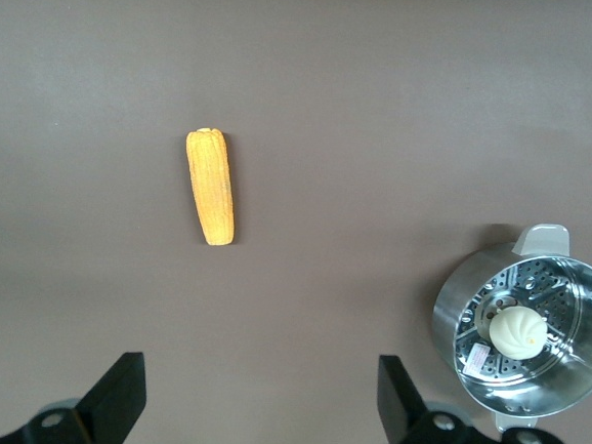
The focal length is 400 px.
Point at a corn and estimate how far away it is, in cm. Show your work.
Location: (205, 144)
Edges: (203, 128), (219, 244)
Apparent span = √((219 - 203)² + (244 - 128)²) = 117 px
True span ≈ 15.4 cm
Distance from the camera = focal length · true span / apparent span = 400 · 15.4 / 117 = 52.6 cm
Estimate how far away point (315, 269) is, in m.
0.585
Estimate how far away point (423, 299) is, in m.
0.603
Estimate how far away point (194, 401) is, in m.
0.617
